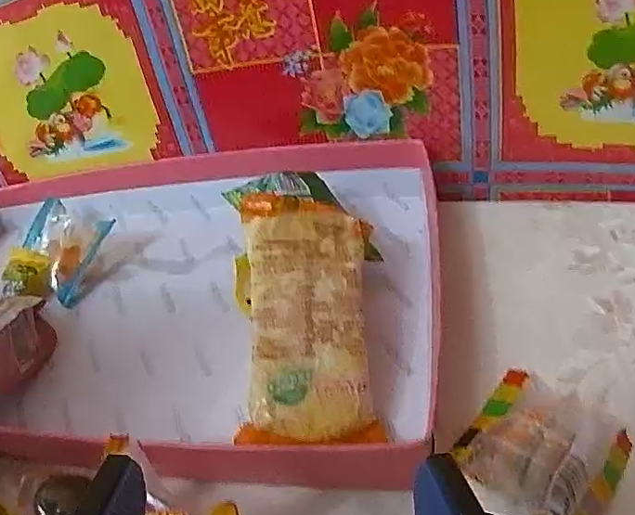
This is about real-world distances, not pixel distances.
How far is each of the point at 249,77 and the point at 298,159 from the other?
50 millimetres

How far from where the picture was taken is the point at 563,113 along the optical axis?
25.6cm

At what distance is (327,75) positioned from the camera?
264mm

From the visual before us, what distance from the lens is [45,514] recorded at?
0.559ft

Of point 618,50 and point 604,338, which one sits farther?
point 618,50

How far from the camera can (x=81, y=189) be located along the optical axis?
0.320 meters

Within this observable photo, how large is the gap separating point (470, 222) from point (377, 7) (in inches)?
4.39

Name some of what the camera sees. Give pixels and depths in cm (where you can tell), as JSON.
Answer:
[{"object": "long orange cracker bar", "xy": [305, 327], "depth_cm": 19.1}, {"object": "rainbow-edged clear candy bag", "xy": [547, 461]}]

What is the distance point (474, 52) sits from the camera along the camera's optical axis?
245 mm

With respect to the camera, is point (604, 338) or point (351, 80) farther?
point (351, 80)

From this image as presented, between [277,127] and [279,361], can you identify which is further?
[277,127]

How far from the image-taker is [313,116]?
28.0 centimetres

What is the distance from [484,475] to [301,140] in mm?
189

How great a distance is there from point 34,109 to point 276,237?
18.1 cm

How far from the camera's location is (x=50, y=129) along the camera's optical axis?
29.9 centimetres

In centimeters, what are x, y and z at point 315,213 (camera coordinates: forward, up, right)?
(22.2, 1.7, -0.1)

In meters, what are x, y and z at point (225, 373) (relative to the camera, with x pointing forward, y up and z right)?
(0.222, -0.046, -0.037)

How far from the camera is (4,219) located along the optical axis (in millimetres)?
336
